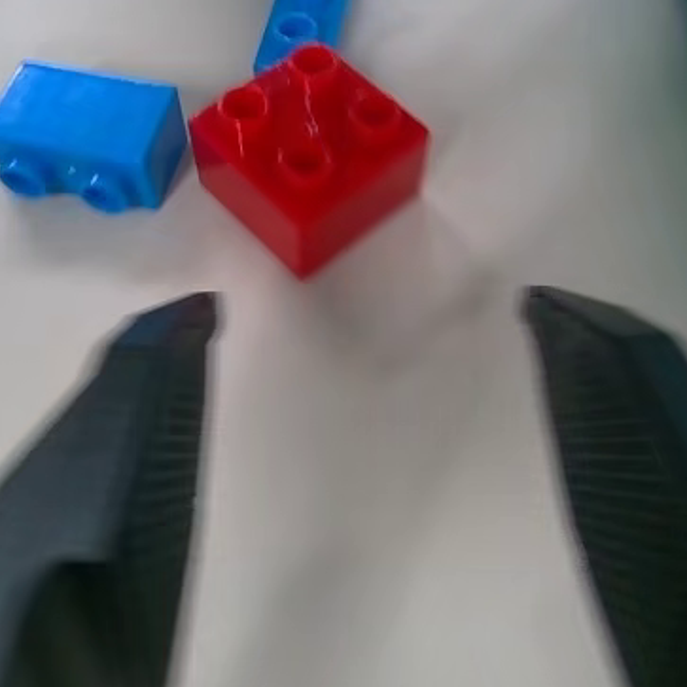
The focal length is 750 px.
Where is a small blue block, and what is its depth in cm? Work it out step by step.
Pixel: (103, 139)
Edges: (74, 193), (95, 74)
Size in pixels = √((95 − 74)² + (193 − 74)²) = 121 px
True size ≈ 2.3 cm
Distance from the camera = focal length × true size ÷ size in pixels = 750 × 2.3 ÷ 121 = 14.3 cm
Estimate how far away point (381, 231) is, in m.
0.149
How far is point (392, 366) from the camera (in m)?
0.133
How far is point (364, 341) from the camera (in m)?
0.136
